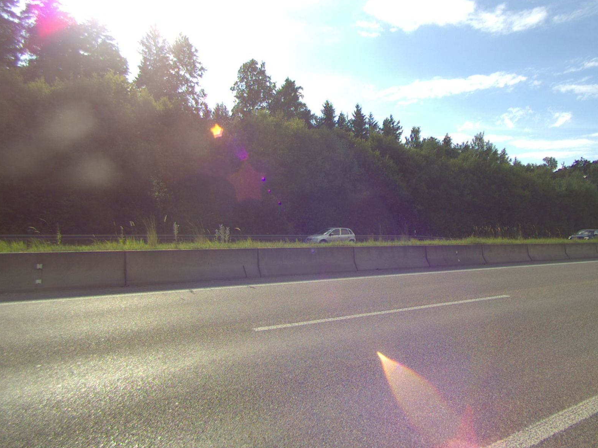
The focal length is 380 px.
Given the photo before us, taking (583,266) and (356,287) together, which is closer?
(356,287)

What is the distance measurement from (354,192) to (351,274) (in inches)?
1090

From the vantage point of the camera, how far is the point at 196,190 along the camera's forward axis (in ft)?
108

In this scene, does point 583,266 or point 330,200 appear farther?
point 330,200

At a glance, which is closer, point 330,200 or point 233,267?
point 233,267

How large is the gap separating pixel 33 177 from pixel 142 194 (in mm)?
7476

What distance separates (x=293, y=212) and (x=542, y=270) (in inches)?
1010

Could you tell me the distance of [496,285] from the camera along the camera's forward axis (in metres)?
9.52

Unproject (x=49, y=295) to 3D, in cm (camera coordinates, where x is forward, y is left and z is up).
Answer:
(721, 481, -133)

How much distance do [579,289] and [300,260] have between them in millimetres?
7236

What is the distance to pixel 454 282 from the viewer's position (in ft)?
32.2

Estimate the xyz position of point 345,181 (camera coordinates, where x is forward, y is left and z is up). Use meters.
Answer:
(37.84, -4.69, 4.11)

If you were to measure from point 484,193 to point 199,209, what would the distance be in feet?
129

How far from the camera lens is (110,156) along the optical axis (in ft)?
95.8

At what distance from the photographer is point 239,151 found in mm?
33142

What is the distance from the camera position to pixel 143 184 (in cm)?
3154

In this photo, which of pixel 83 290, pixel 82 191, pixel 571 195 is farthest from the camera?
pixel 571 195

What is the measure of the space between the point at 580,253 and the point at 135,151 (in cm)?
2952

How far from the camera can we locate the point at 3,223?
82.7 feet

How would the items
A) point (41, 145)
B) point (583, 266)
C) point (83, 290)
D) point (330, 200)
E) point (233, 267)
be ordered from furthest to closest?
point (330, 200) → point (41, 145) → point (583, 266) → point (233, 267) → point (83, 290)

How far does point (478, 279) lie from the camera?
10.6 m

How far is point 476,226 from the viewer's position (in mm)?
50857

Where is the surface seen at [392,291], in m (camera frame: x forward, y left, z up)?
(8.50, -2.11, -1.48)
